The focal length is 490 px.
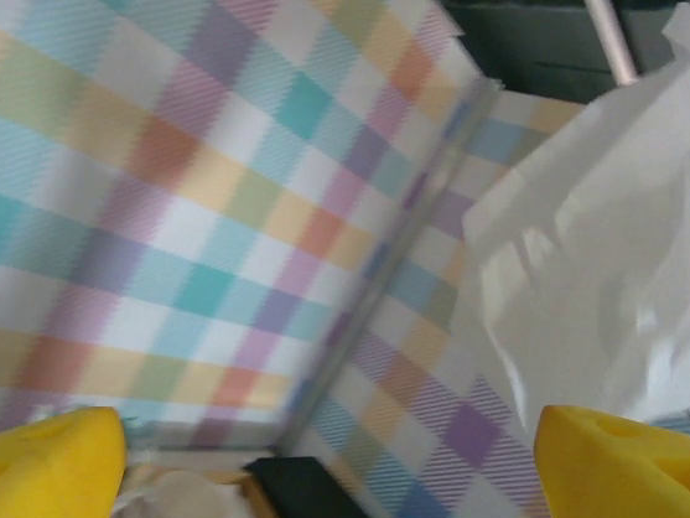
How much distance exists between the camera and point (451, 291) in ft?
3.279

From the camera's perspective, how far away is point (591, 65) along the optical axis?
291.5 centimetres

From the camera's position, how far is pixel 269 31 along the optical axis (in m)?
0.704

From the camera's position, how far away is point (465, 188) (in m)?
1.041

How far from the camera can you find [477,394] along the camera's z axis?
0.908m

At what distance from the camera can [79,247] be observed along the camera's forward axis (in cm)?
65.5

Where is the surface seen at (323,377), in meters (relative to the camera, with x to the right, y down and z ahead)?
(-0.048, 0.264, 1.092)

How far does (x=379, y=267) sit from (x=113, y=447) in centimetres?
100.6

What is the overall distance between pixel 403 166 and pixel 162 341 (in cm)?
57.5

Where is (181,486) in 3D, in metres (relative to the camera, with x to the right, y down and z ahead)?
(-0.180, 0.249, 0.528)

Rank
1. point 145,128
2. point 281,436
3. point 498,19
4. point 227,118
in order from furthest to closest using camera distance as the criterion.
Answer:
point 498,19 > point 281,436 > point 227,118 > point 145,128

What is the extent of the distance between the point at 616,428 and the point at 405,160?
3.130 ft

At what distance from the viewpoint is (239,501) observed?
0.804 m

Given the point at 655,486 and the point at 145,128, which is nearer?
the point at 655,486

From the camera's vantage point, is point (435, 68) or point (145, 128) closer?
point (145, 128)

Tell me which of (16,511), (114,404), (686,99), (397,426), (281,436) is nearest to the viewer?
(16,511)

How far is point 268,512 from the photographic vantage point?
30.77 inches

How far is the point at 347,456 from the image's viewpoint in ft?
3.382

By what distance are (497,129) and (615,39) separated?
1944mm

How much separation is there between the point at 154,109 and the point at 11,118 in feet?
0.554

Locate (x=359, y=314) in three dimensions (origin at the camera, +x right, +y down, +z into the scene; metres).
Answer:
(0.032, 0.122, 1.084)

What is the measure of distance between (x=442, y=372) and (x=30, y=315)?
711 mm

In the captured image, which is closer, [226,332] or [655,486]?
[655,486]
